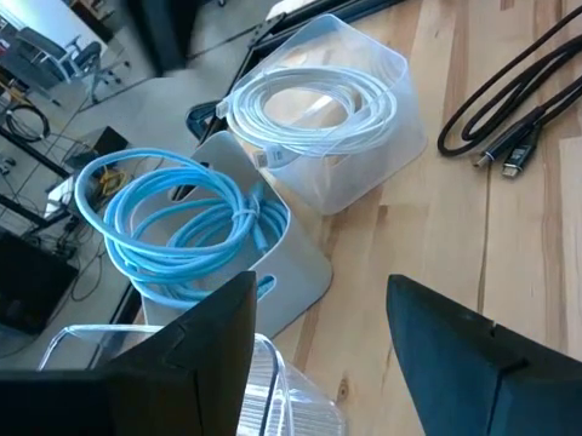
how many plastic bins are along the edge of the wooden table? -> Three
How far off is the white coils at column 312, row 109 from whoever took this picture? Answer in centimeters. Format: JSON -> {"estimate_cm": 46.7}
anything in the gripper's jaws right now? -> No, nothing held
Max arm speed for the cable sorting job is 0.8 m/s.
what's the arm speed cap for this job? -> 0.8 m/s
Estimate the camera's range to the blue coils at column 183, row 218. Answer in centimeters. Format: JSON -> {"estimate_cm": 40.8}
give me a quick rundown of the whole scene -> A wooden tabletop has plastic bins near its edge, with a coiled blue cable in a grey one and a coiled white cable in a translucent one. A black cable lies loose on the table at the upper right. The floor beyond the table has an office chair and some dark equipment with cables.
